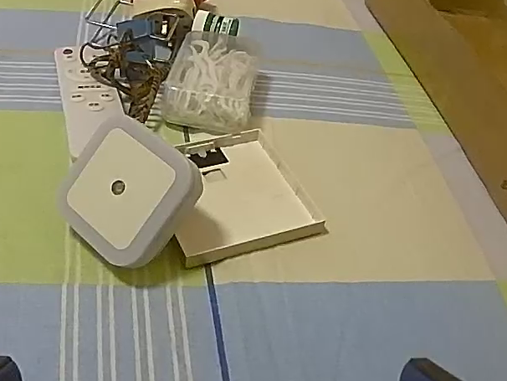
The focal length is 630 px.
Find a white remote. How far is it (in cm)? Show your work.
Pixel: (87, 101)
Endpoints: (62, 104), (116, 95)
Size in pixels = sqrt((116 - 62)**2 + (104 - 95)**2) = 55 px
Actual size ~ 3.6 cm
Depth = focal length * actual size / size in pixels = 630 * 3.6 / 55 = 41.2 cm
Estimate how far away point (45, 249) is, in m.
0.325
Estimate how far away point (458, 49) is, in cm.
42.9
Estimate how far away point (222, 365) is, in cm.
29.0
